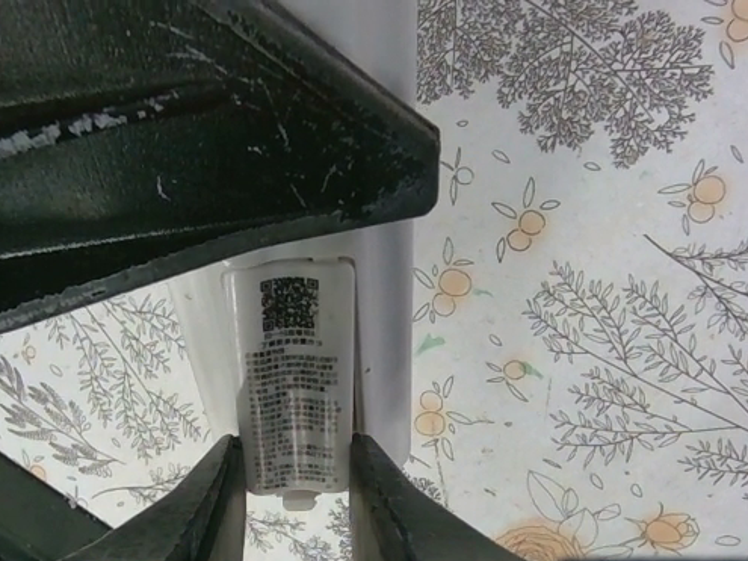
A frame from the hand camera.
(1) Judging by the image, how wide do you think the QR code at <287, 294> is?
Solution: I'd estimate 1.1 centimetres.
